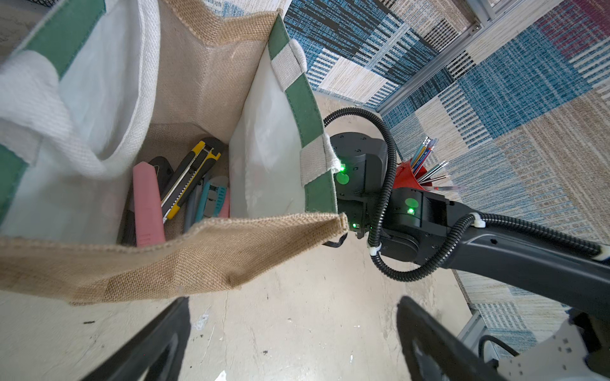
How long is the yellow-and-black cutter at pixel (202, 157), measured along its longest visible side?
[A] 0.560 m
[B] 0.064 m
[C] 0.272 m
[D] 0.132 m
D
Give me the depth of the yellow-and-black cutter at pixel (202, 157).
[A] 0.336 m
[B] 0.225 m
[C] 0.501 m
[D] 0.151 m
A
